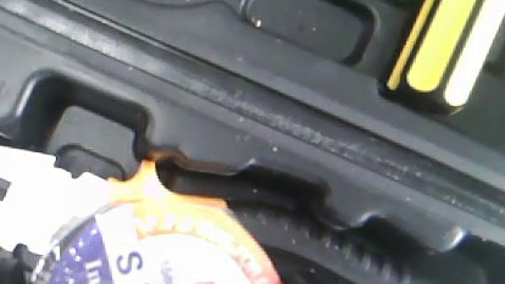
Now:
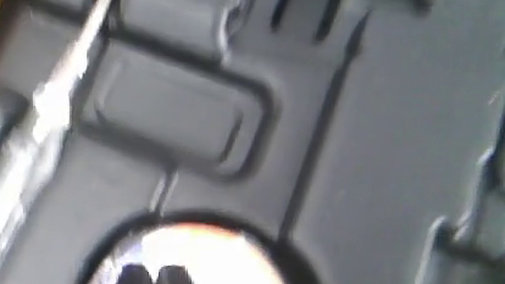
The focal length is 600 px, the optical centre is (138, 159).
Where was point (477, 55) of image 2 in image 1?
out of view
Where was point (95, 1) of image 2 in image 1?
out of view
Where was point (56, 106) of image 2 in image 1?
out of view
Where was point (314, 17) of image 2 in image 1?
out of view
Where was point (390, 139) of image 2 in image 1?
out of view
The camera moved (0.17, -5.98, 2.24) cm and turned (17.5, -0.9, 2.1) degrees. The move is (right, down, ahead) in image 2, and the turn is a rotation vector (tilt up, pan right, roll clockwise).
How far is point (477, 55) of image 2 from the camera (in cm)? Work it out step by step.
Same point in image 1: out of view, so can't triangulate
Depth ≈ 16.9 cm
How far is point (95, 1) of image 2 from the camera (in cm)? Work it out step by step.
Same point in image 1: out of view, so can't triangulate
Depth ≈ 18.2 cm
